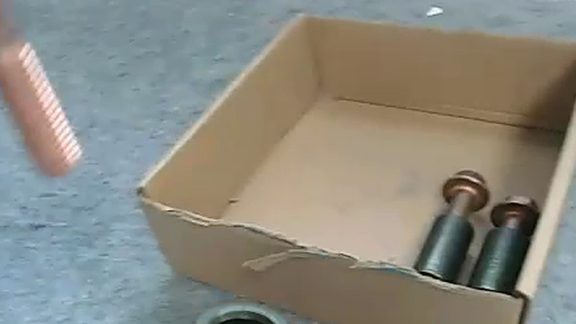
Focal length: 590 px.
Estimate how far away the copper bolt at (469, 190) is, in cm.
24.1
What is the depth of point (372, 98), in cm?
33.8
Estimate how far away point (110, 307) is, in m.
0.27
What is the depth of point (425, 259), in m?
0.24
